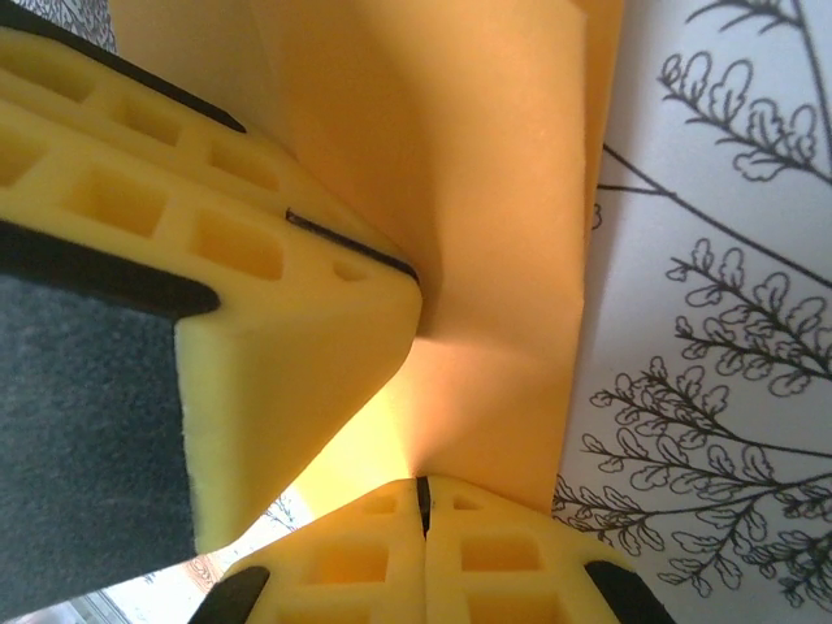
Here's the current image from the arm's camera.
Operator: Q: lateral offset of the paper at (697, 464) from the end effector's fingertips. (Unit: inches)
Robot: Right by 1.3 in
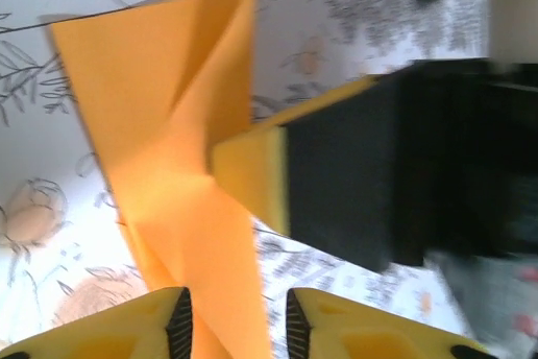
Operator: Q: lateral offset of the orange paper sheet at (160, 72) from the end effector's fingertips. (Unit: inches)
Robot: Left by 1.1 in
